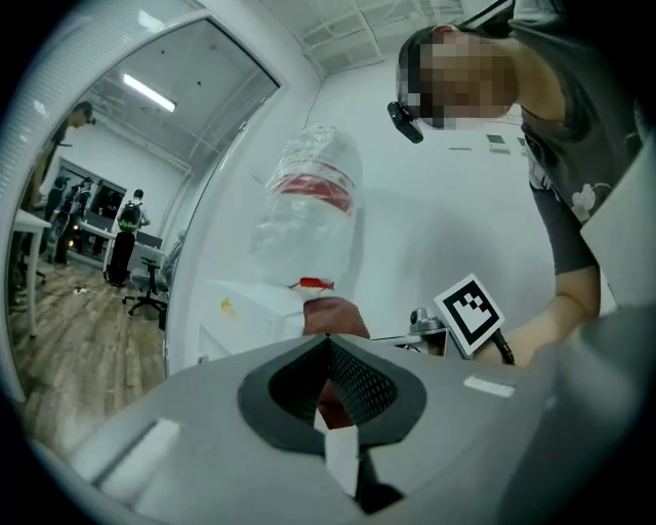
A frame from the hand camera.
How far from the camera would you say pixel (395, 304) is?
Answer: 37.1 centimeters
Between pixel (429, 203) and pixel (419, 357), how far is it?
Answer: 45.3 centimeters
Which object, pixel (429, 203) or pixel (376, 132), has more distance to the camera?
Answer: pixel (376, 132)
